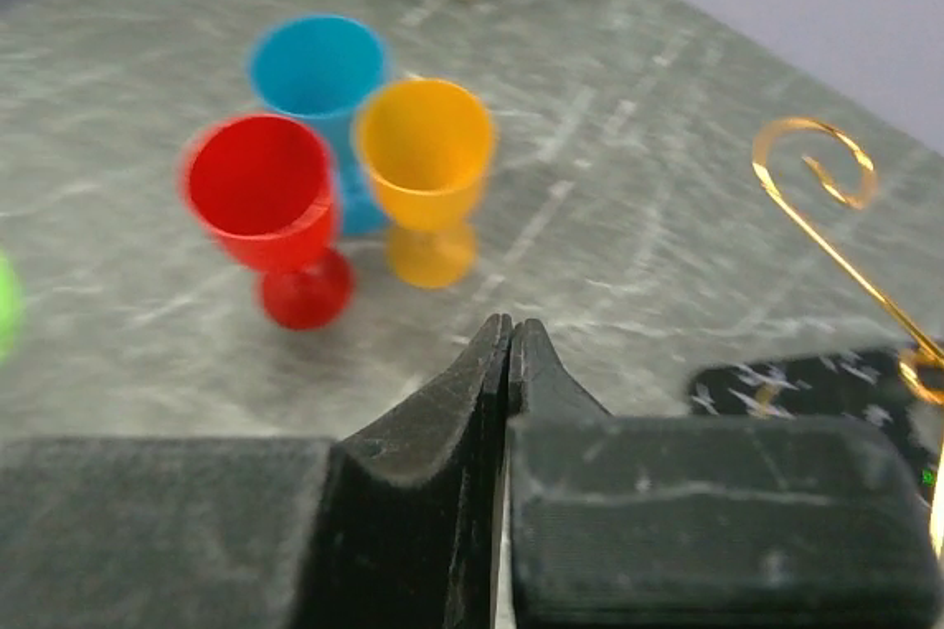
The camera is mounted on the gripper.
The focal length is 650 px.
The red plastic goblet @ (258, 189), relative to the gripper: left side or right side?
left
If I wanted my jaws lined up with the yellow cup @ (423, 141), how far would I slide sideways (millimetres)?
left 79
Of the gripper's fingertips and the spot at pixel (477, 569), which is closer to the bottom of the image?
the spot at pixel (477, 569)
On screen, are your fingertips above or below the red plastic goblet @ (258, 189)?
below
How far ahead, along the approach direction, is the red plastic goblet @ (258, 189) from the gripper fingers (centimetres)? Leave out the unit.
21.6
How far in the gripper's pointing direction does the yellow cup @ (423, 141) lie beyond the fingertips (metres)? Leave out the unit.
0.263
